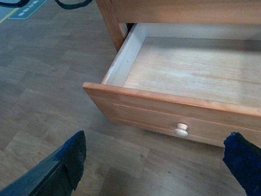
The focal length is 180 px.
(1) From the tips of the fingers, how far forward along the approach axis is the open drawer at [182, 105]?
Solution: around 14.8 centimetres
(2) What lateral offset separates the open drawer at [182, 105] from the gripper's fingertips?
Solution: 5.8 centimetres to the right
